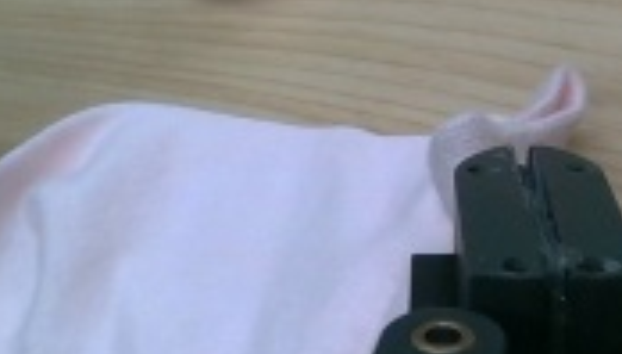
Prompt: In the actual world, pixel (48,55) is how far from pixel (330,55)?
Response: 11.5 centimeters.

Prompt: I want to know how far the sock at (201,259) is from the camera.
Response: 18.8 centimeters.

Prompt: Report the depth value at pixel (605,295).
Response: 7.5 centimeters.

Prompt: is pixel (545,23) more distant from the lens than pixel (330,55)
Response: No.

